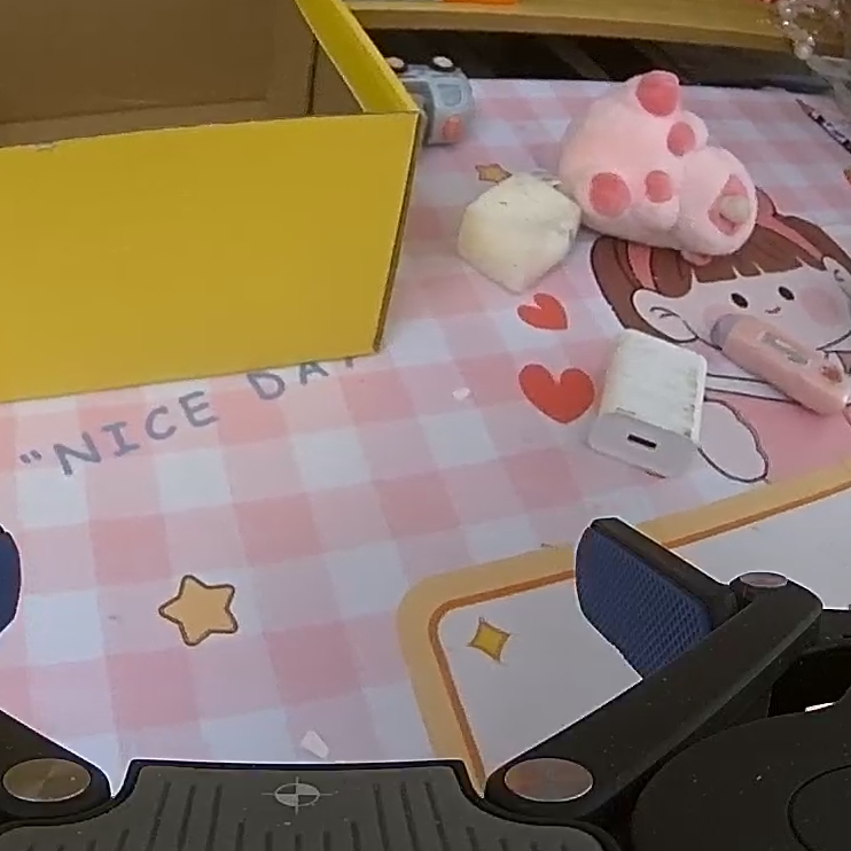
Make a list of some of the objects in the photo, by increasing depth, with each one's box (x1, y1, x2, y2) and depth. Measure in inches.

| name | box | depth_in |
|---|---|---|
| white charger | [586, 331, 708, 477] | 12.4 |
| pink plush toy | [559, 71, 757, 257] | 15.4 |

